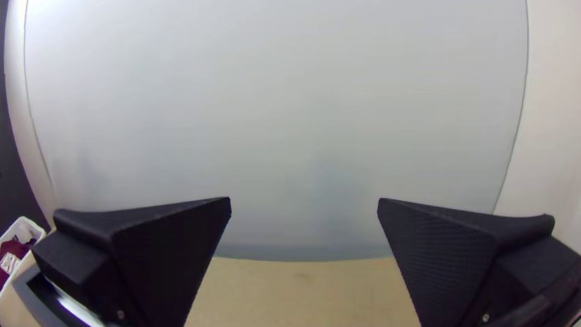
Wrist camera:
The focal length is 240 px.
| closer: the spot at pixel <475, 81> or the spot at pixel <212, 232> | The spot at pixel <212, 232>. |
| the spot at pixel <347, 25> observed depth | 38.1 cm. |
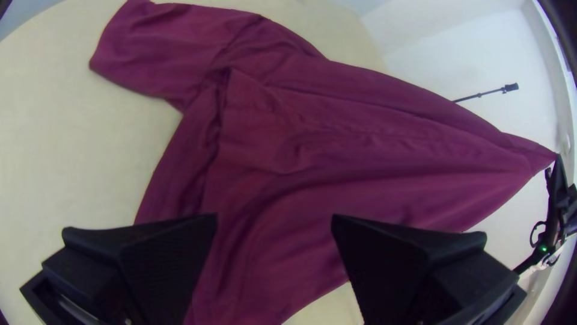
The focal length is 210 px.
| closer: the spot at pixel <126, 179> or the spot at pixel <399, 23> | The spot at pixel <126, 179>. |
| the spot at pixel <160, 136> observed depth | 18.8 cm. |
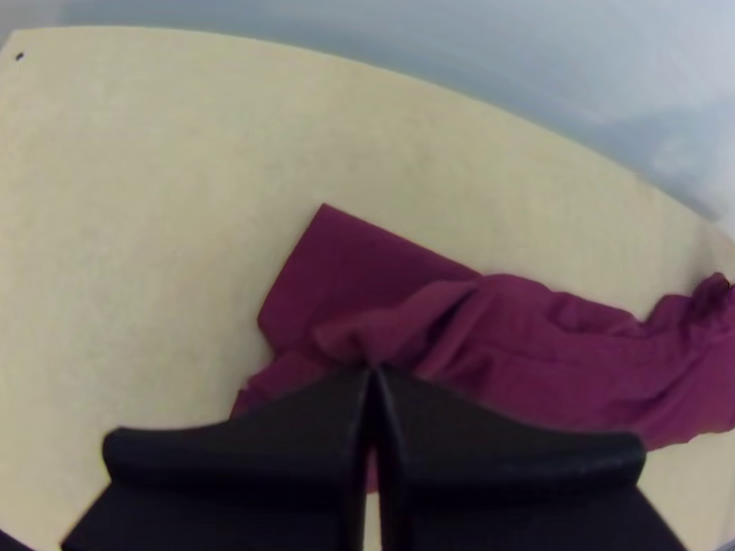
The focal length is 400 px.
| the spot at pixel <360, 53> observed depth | 36.5 cm. |
